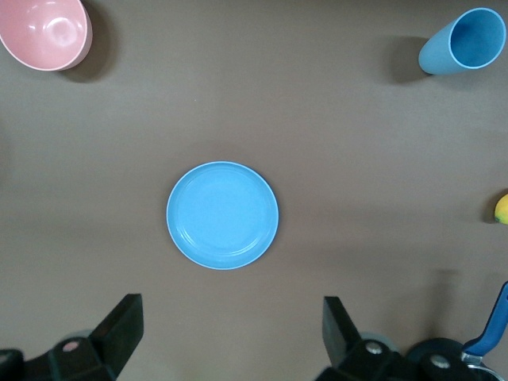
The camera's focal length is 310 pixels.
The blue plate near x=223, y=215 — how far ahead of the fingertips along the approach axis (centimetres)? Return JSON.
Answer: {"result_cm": 39.8}
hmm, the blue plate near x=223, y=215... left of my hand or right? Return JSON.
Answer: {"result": "left"}
